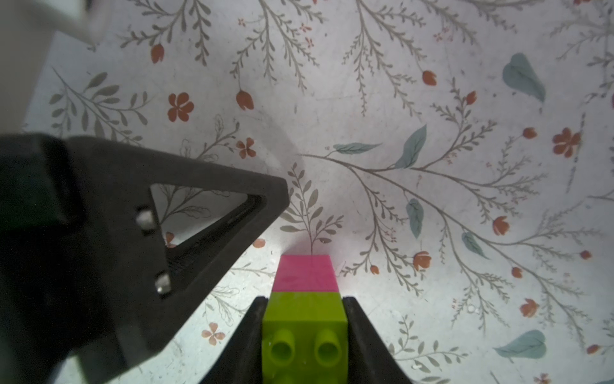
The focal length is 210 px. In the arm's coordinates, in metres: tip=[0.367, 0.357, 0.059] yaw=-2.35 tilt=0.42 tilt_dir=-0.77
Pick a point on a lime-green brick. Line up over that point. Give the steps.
Lime-green brick: at (304, 319)
Where the gripper would land: (306, 310)
Gap right in the image ≈ -0.001 m
Gap up in the image ≈ 0.006 m, after correcting for the viewing angle (in raw pixels, the point is below the landing spot)
Image right, in the arm's axes = (cos(yaw), sin(yaw)) = (cos(-2.35), sin(-2.35)) = (-0.703, -0.711)
Image up, in the arm's axes = (-sin(yaw), cos(yaw)) = (0.711, -0.703)
Move = gap right × image right + gap up × image up = -0.001 × (-0.703, -0.711) + 0.006 × (0.711, -0.703) = (0.005, -0.004) m
Goal = tip + move = (0.367, 0.357) + (0.005, -0.004) = (0.372, 0.353) m
Distance to move = √(0.005² + (-0.004)²) = 0.006 m
Lined up before moving (within 0.02 m)? 0.006 < 0.02, so yes
